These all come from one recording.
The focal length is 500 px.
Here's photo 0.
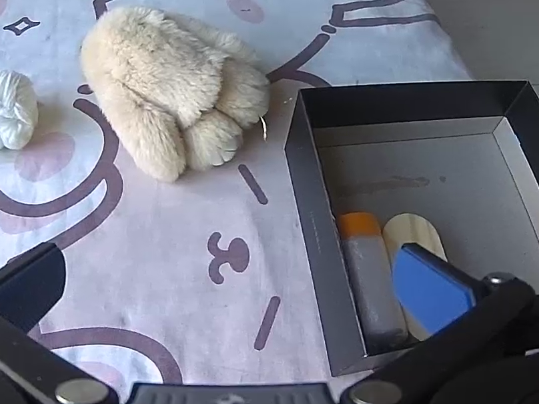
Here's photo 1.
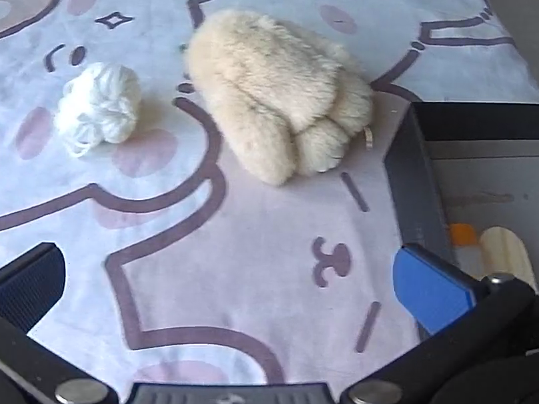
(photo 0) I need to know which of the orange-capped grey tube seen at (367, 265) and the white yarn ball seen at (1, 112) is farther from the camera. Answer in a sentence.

The white yarn ball is deeper.

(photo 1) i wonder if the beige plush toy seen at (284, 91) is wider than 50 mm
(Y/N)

Y

